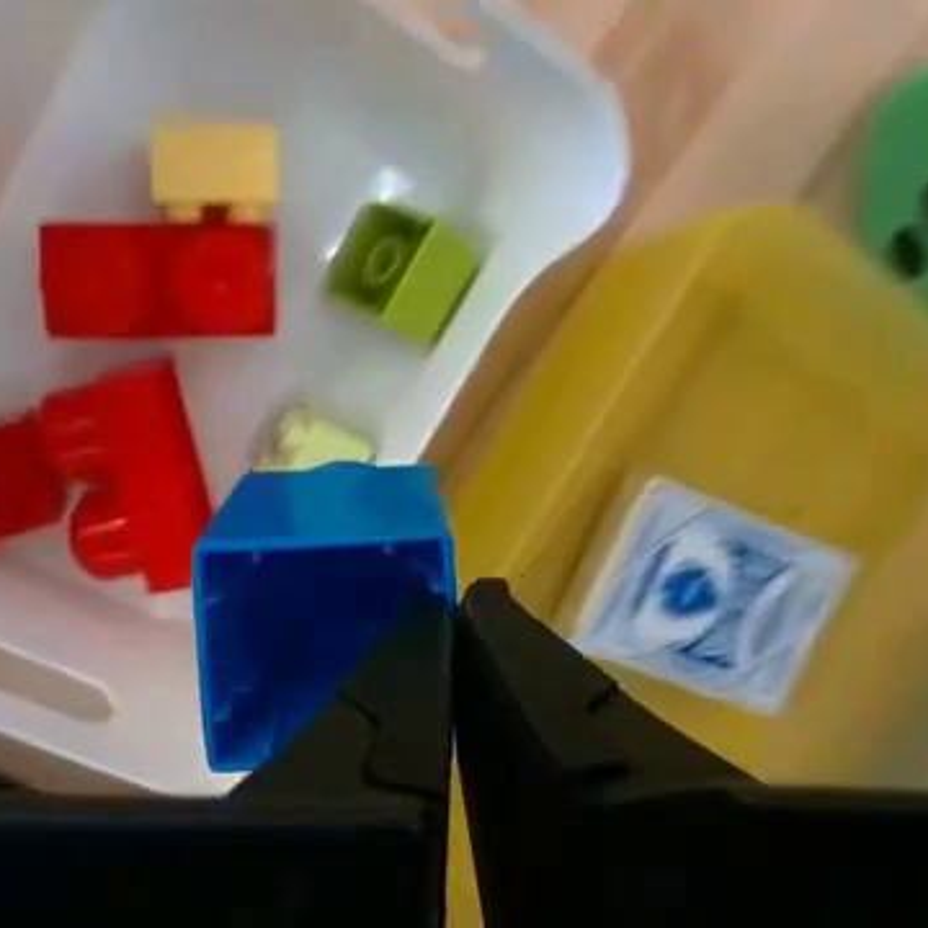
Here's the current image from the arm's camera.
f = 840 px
If this photo were printed on clear film and viewed from the back, would the yellow block at column 215, row 168 be on the right or left of the green block at column 403, row 271?

Right

If the only one of the blue block at column 320, row 619 and the green block at column 403, row 271 left unmoved is the one nearest the lens, is the green block at column 403, row 271 left unmoved?

No

Drawing a vertical line through the yellow block at column 215, row 168, how many of the green block at column 403, row 271 and the yellow block at column 215, row 168 lie strictly to its left in the picture: one or none?

None

